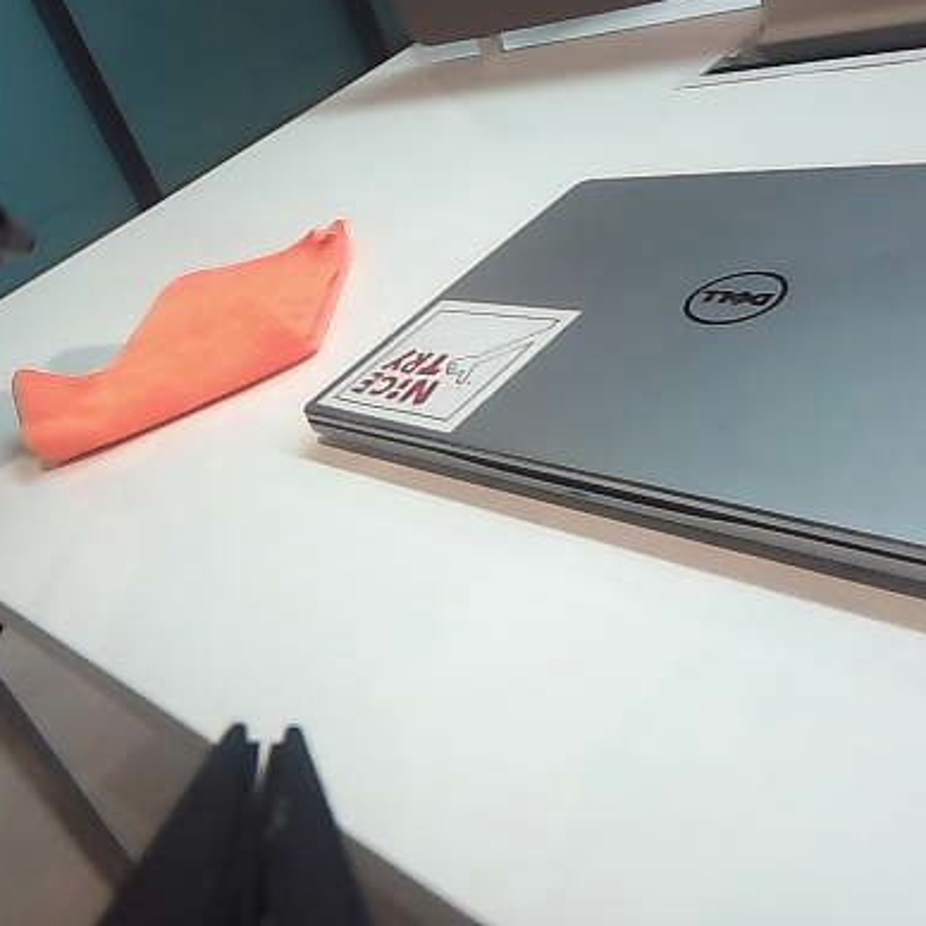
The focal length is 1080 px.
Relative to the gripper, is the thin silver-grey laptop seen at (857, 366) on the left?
no
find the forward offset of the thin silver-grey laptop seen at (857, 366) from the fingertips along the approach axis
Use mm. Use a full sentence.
Looking down the gripper's axis, the fingertips are behind the thin silver-grey laptop seen at (857, 366) by 249 mm.
